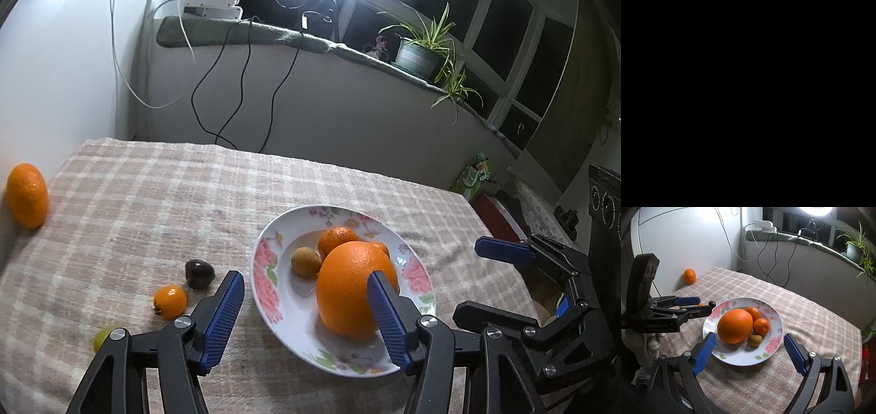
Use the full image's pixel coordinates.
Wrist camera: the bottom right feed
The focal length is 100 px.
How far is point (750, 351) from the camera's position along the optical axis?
0.606 ft

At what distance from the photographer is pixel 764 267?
622mm

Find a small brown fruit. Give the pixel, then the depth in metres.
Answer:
(755, 340), 0.187 metres

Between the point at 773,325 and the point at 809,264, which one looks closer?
the point at 773,325

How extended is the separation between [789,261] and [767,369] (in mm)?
557

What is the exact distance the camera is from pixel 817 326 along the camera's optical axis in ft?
0.76

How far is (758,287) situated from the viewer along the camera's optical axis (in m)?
0.36

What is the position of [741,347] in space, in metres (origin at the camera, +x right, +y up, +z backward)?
(-0.015, -0.084, -0.196)

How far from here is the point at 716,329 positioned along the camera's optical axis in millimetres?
217

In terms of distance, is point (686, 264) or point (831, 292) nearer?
point (686, 264)

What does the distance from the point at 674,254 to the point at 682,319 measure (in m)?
0.40

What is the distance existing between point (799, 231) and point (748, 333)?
2.014 feet

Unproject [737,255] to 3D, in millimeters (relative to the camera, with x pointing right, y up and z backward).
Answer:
(-87, 380, -649)

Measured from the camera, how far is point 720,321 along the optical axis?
0.600ft

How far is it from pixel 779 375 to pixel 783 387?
28mm

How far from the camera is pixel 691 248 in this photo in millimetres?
350

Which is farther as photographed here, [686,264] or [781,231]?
[781,231]

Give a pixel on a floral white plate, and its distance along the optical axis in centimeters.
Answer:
(771,352), 16.3 centimeters

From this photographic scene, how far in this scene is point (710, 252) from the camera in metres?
0.46
